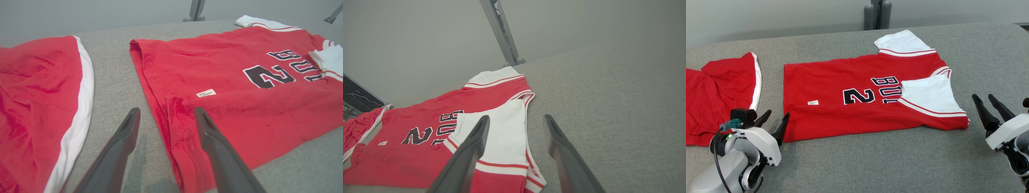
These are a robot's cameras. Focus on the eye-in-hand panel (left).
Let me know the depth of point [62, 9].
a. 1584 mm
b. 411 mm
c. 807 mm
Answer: b.
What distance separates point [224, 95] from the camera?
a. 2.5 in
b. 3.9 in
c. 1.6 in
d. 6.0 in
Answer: d.
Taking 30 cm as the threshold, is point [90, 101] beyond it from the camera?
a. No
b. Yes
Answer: a.
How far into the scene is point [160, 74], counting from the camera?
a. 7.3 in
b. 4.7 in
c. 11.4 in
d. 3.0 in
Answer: a.
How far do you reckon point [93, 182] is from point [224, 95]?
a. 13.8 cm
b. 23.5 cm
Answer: a.
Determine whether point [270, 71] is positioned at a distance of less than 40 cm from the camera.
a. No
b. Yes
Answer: b.
